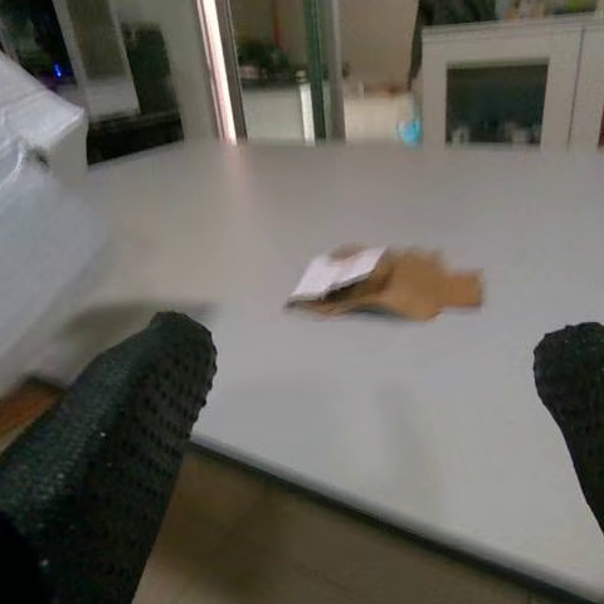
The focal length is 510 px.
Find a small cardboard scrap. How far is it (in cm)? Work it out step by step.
Location: (409, 283)
Endpoints: (304, 276), (481, 289)
Apparent size = sqrt((481 - 304)^2 + (289 - 276)^2) = 177 px
True size ≈ 12.9 cm
Distance from the camera = focal length * true size / apparent size = 510 * 12.9 / 177 = 37.2 cm
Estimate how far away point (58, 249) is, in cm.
25.1
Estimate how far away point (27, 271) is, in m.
0.240
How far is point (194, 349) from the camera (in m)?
0.090
